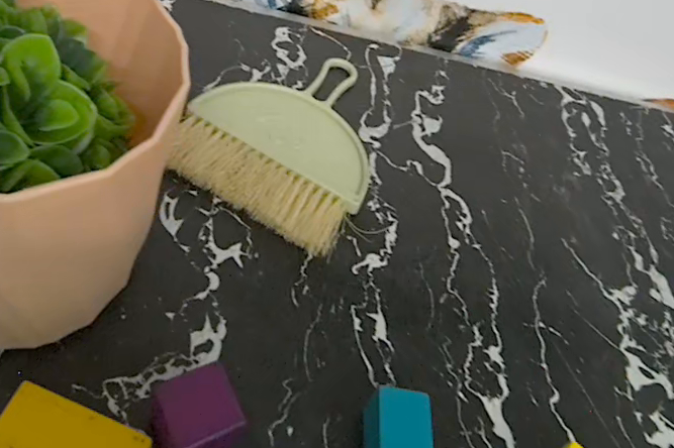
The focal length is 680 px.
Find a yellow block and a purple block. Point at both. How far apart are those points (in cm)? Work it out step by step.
Yellow block: at (51, 441), depth ≈ 27.1 cm
Purple block: at (199, 416), depth ≈ 27.7 cm
Difference in the image plane ≈ 5.8 cm
Depth difference = 27.7 - 27.1 = 0.6 cm
Straight-line distance = √(difference in the image plane² + depth difference²) = √(5.8² + 0.6²) = 5.8 cm
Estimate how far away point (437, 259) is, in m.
0.400
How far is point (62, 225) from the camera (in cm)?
23.1
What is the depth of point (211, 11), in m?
0.501
